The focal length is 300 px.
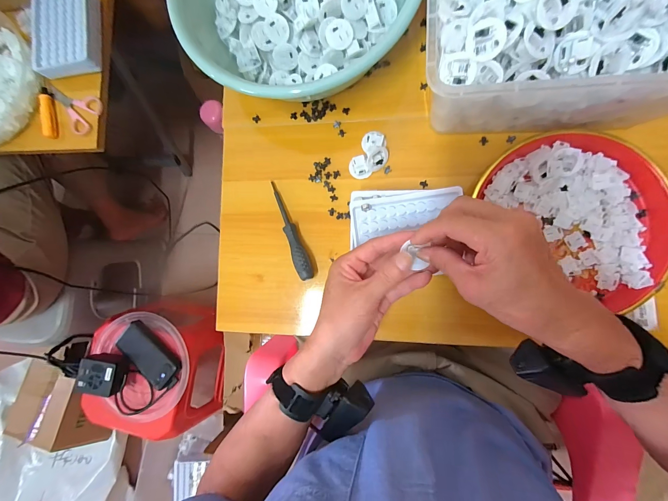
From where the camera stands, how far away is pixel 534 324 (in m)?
0.226

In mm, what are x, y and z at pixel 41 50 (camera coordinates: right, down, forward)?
(-423, -288, 434)

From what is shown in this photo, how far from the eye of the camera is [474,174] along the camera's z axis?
0.390m

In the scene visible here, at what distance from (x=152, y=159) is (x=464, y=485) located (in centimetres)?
105.4

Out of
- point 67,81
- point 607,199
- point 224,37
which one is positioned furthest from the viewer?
point 67,81

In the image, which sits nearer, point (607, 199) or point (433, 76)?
point (433, 76)

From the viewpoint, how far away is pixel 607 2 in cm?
24.7

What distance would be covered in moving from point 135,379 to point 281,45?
2.339ft

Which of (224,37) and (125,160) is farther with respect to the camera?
(125,160)

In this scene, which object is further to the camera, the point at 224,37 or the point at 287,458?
the point at 224,37

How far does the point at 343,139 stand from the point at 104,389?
674 millimetres

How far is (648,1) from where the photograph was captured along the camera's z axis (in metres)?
0.230

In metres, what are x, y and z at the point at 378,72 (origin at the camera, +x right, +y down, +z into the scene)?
(0.060, -0.241, 0.406)

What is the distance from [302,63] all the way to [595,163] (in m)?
0.376

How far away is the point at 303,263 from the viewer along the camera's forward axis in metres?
0.393

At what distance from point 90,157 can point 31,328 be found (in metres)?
0.401

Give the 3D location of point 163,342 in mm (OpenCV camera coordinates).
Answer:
(-375, 203, 661)

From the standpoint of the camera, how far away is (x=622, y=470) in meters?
0.350

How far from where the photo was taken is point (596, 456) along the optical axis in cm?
35.8

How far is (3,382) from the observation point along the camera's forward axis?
2.445 ft

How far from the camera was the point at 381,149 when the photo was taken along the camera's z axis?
39.2 cm

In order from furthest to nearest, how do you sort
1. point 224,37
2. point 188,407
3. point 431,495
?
point 188,407
point 224,37
point 431,495

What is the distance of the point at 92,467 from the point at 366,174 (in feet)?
3.271
